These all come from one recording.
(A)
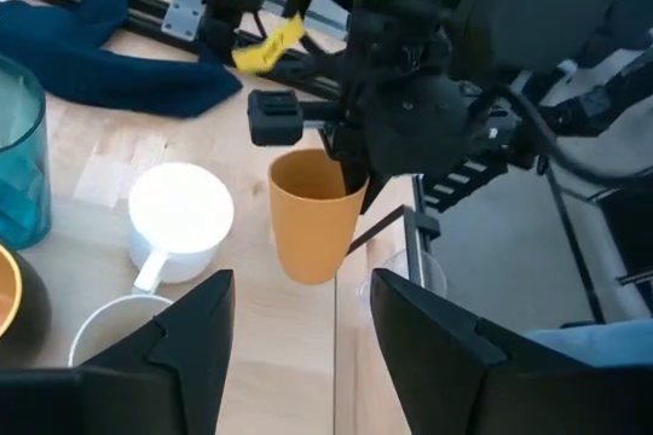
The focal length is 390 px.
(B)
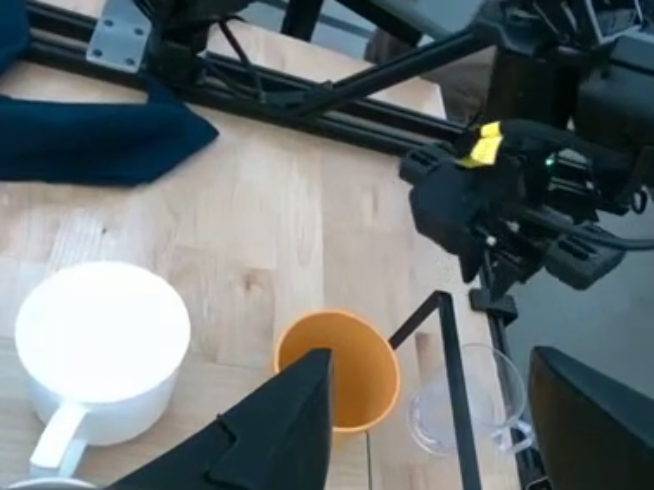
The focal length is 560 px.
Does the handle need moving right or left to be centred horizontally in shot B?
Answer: right
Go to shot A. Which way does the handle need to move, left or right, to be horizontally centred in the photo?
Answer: right
